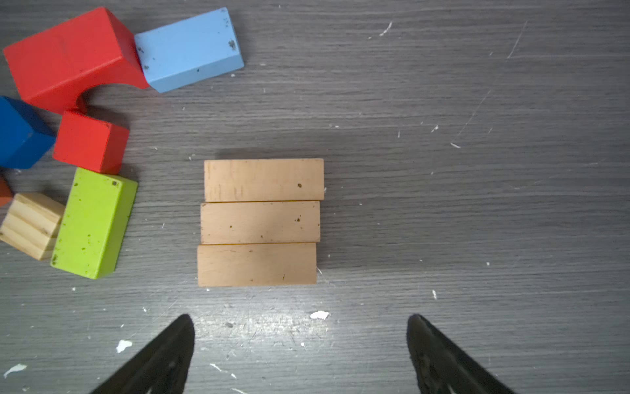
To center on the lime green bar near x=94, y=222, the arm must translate left.
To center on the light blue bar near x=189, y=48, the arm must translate left.
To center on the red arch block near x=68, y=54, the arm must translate left.
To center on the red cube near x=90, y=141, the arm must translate left.
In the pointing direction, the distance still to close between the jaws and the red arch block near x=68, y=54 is 8 centimeters.
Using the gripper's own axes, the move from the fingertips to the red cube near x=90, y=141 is 13 centimeters left, 5 centimeters up and 8 centimeters forward.
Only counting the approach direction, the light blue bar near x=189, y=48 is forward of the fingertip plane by 10 centimeters.
